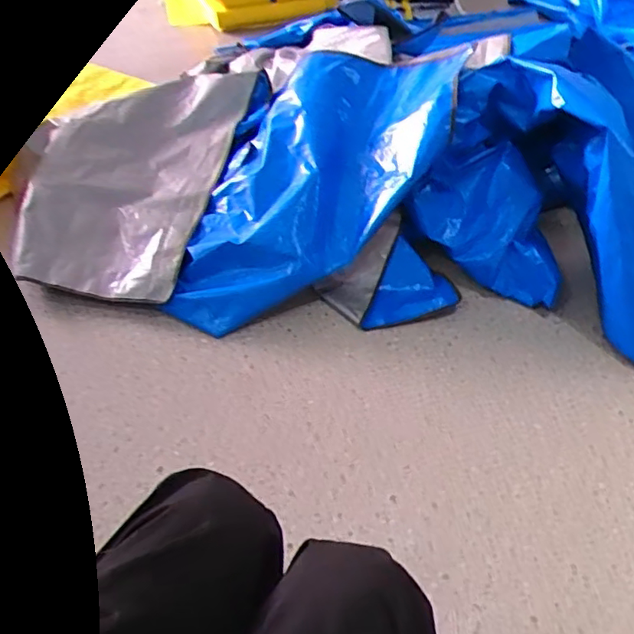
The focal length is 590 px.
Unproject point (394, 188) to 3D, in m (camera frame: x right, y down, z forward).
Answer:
(0.175, -0.289, 1.339)

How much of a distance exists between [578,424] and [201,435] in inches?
28.83

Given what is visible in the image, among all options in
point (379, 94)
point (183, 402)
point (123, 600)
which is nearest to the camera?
point (123, 600)

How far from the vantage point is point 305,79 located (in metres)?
1.443

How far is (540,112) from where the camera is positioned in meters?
1.269

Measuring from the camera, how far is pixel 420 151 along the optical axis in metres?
1.313

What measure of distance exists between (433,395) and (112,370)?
0.651 meters

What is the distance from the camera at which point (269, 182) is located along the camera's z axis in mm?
1384

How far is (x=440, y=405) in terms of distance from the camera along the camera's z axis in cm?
119.8

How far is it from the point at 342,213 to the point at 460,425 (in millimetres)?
544

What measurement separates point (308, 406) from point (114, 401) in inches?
14.70

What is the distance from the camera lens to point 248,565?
1.593 feet

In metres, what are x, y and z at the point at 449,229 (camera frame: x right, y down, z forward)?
(0.314, -0.207, 1.400)

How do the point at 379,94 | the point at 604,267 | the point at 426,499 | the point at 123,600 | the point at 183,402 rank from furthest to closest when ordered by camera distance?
1. the point at 379,94
2. the point at 604,267
3. the point at 183,402
4. the point at 426,499
5. the point at 123,600

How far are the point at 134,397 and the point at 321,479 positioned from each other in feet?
1.329

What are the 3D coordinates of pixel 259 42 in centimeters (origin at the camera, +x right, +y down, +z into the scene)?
(-19.9, -94.7, 204.8)

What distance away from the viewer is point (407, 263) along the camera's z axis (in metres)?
1.440

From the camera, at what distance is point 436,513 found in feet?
3.324

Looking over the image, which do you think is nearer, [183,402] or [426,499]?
[426,499]

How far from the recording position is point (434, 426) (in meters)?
1.154

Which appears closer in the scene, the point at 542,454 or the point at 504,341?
the point at 542,454

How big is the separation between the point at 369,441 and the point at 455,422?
181 millimetres

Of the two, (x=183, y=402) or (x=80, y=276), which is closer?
(x=183, y=402)
